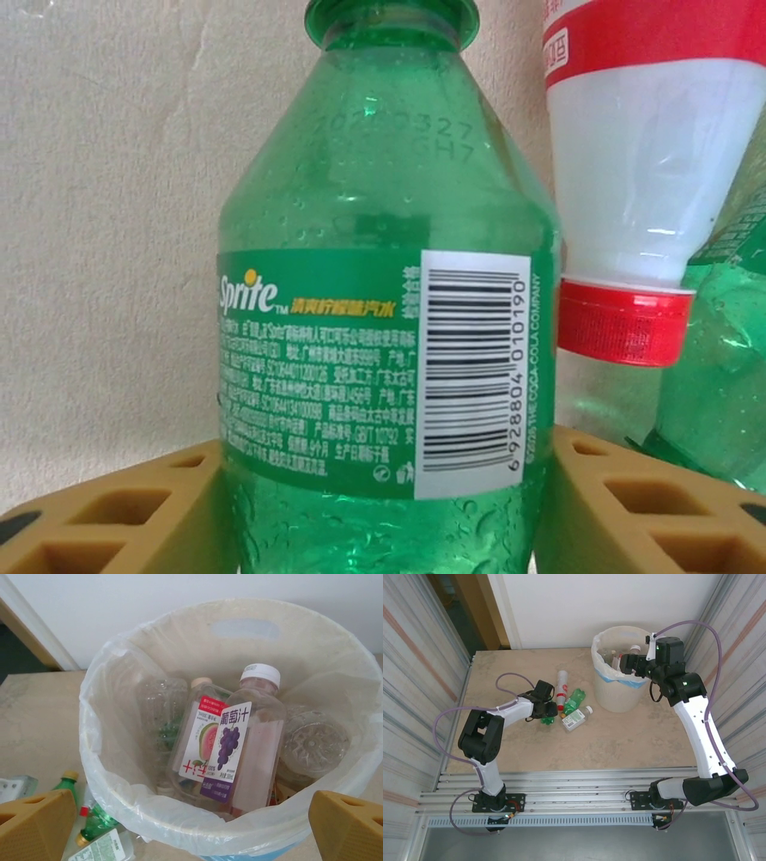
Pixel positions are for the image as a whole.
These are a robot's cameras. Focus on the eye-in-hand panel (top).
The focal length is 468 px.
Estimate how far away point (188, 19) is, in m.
0.114
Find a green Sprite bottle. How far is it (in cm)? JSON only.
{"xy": [359, 180], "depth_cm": 6.6}
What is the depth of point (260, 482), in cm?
6.9
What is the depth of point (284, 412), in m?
0.066
